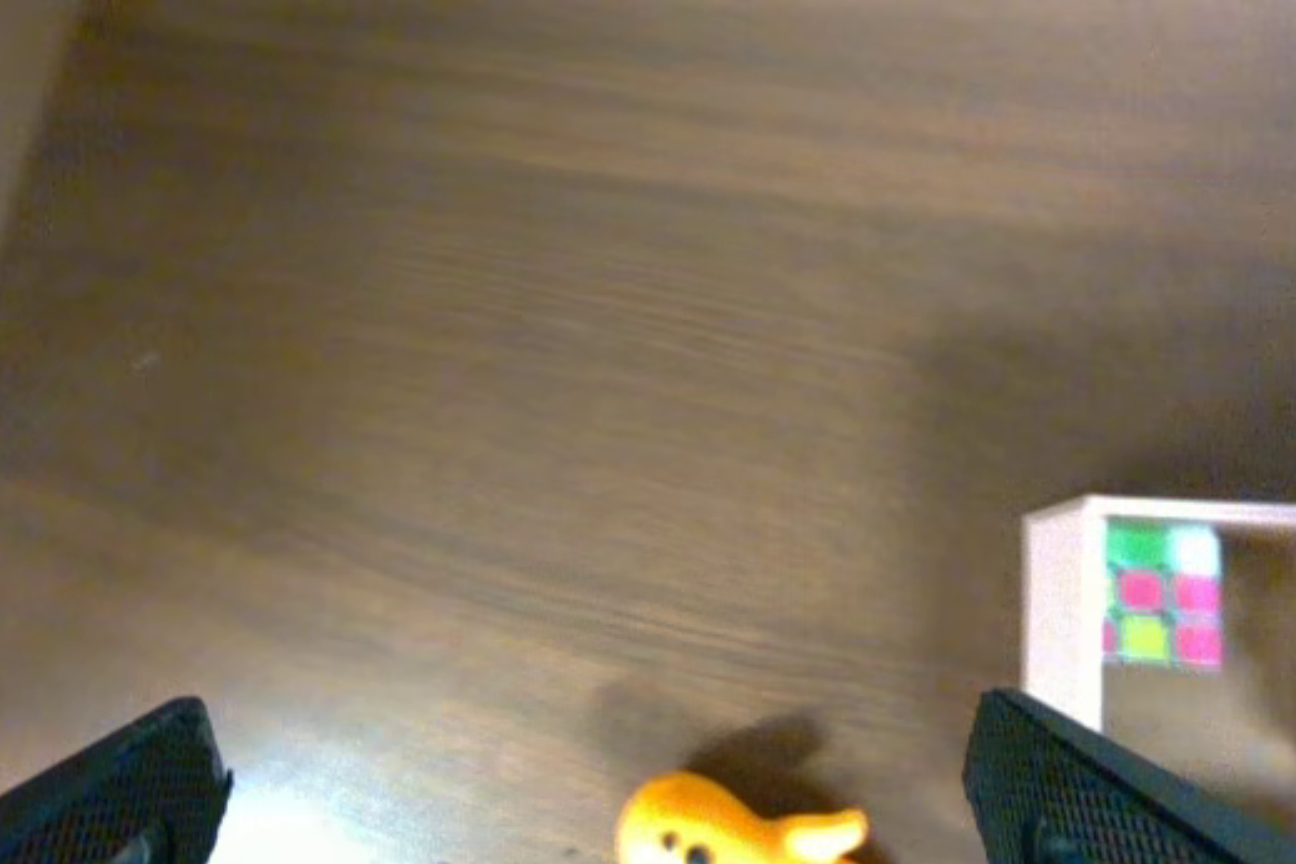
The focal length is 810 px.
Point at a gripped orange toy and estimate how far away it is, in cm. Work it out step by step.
Location: (697, 847)
Edges: (618, 835), (865, 835)
Apparent size = 865 - 618 = 247 px
Actual size ≈ 11.0 cm
Depth = focal length · actual size / apparent size = 810 · 11.0 / 247 = 36.1 cm
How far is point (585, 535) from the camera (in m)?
0.46
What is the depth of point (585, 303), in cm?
48.4
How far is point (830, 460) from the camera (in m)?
0.43
